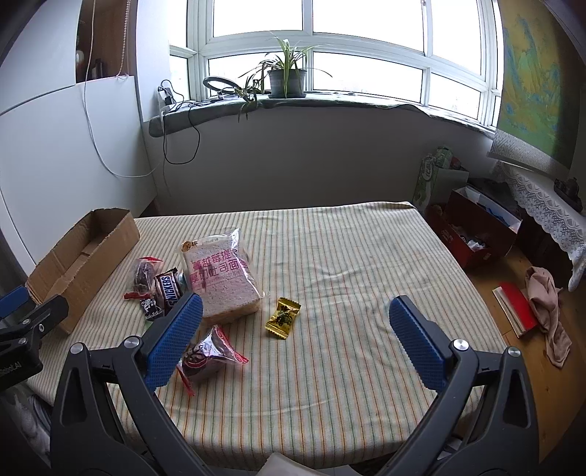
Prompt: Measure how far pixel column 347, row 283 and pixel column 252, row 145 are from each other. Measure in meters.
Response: 0.608 meters

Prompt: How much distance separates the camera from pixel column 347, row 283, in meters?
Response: Pixel column 347, row 283 sits about 0.299 meters away.

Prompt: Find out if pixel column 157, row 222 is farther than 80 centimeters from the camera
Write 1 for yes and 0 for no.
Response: 0

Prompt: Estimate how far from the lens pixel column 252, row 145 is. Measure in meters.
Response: Estimated at 0.732 meters.

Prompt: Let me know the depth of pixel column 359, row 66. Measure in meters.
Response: About 1.179 meters from the camera.

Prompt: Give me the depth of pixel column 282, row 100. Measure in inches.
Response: It's roughly 25.8 inches from the lens.

